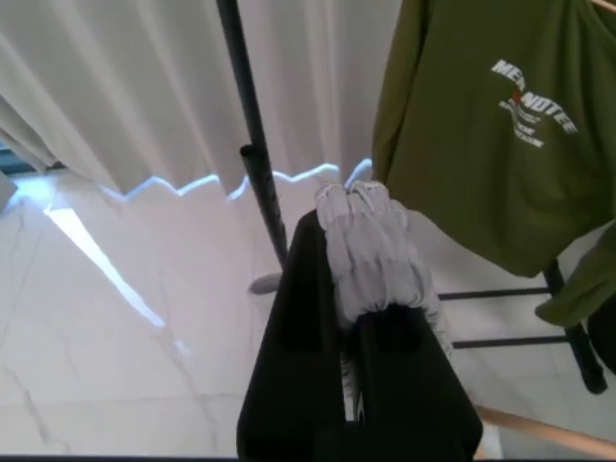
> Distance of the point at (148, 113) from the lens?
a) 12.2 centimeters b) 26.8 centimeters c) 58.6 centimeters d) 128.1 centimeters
d
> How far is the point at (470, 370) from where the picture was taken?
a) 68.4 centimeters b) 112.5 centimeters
b
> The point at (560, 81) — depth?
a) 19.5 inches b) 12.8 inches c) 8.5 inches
a
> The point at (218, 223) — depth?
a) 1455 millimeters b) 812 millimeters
a
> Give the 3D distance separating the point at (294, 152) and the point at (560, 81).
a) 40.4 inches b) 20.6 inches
a
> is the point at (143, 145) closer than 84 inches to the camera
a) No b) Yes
b
